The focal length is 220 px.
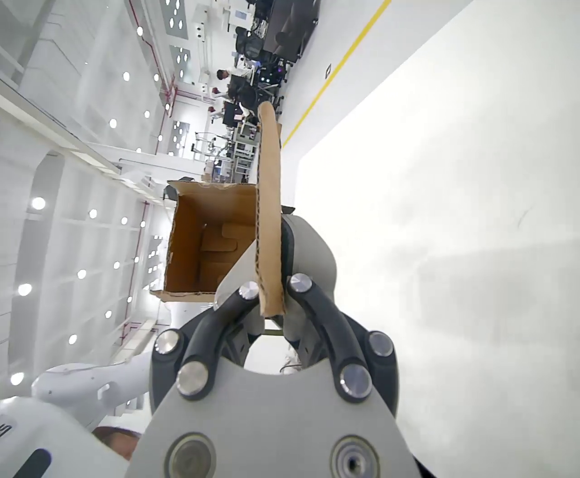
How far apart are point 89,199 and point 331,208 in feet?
19.069

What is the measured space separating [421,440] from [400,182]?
35.9 centimetres

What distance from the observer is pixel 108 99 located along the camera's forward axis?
415.7 centimetres

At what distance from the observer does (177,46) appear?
5476mm

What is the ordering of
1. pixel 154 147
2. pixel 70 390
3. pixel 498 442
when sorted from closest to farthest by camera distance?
pixel 498 442 → pixel 70 390 → pixel 154 147

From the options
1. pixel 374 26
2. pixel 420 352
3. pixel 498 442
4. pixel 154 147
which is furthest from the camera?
pixel 154 147

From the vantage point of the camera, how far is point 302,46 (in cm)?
277.6

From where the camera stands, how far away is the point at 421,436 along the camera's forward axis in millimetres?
252

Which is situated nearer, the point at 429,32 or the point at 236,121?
the point at 429,32

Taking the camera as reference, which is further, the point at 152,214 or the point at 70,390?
the point at 152,214

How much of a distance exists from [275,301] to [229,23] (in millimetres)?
3903

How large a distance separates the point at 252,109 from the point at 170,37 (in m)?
4.548

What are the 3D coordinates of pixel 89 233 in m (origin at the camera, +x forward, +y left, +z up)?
(4.491, 4.296, -0.005)

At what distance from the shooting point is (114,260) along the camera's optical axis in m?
5.415

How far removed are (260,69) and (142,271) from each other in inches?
238.88

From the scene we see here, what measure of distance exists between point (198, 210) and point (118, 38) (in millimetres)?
6441

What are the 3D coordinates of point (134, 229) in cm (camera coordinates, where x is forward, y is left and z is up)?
(611.7, 439.2, 9.3)

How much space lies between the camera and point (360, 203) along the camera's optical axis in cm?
44.0

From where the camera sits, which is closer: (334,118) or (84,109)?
(334,118)

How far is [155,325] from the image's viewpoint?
228.83 inches

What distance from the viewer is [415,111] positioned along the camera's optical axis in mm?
325

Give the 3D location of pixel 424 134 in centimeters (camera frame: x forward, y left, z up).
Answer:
(30.7, -20.6, 14.7)

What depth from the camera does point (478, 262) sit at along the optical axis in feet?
0.730
